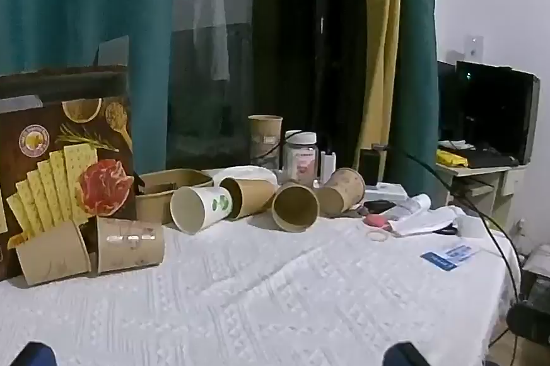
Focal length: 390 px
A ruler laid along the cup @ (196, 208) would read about 0.097 meters.
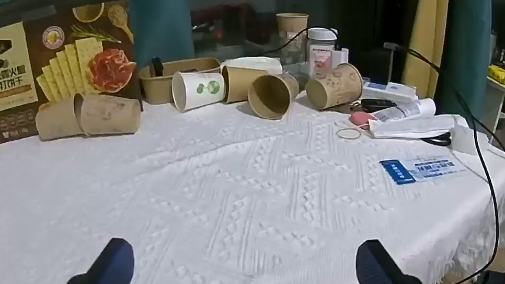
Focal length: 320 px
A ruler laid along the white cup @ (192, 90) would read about 0.099 meters.
